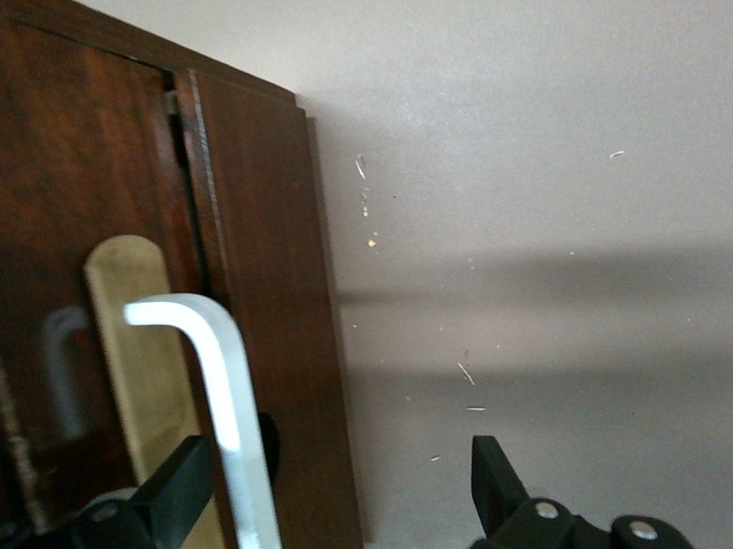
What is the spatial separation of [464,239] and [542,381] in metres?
0.096

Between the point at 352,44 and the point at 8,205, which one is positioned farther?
the point at 352,44

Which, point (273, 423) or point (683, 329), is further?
point (683, 329)

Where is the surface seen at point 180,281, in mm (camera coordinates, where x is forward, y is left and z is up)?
(160, 69, -1)

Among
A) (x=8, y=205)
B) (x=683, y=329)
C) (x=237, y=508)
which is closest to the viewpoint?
(x=8, y=205)

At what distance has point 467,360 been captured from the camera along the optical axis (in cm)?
27.2

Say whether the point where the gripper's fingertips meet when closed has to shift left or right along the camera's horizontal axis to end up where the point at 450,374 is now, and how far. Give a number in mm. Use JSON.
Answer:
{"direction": "right", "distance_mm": 61}

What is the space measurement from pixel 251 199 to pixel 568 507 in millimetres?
262

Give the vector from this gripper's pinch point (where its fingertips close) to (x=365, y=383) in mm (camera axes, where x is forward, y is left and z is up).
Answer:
(131, -8, -7)

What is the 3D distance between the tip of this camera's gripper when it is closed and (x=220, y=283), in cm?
7.9

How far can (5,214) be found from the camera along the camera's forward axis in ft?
0.350

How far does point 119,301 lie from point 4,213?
1.50 inches

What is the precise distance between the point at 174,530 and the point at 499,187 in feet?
0.699

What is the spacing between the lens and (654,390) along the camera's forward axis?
24.5 centimetres

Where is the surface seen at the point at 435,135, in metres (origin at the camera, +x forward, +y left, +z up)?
(0.248, -0.037, 0.081)

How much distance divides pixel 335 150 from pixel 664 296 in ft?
0.656

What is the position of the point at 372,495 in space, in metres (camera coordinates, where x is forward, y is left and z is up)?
(0.314, -0.002, -0.154)

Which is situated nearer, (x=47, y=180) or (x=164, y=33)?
(x=47, y=180)

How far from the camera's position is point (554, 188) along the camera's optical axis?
0.237m

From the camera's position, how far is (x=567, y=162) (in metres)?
0.232

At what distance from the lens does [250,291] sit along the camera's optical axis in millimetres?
191

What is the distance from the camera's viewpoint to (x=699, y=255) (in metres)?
0.224

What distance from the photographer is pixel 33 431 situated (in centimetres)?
11.0

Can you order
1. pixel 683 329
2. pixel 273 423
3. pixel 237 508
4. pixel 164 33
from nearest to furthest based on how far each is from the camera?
1. pixel 237 508
2. pixel 273 423
3. pixel 683 329
4. pixel 164 33

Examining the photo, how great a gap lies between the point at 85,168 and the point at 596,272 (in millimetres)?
236

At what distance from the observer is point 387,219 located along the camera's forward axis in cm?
26.6

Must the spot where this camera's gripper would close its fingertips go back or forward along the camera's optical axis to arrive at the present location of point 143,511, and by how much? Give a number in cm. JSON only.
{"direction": "back", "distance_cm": 5.0}
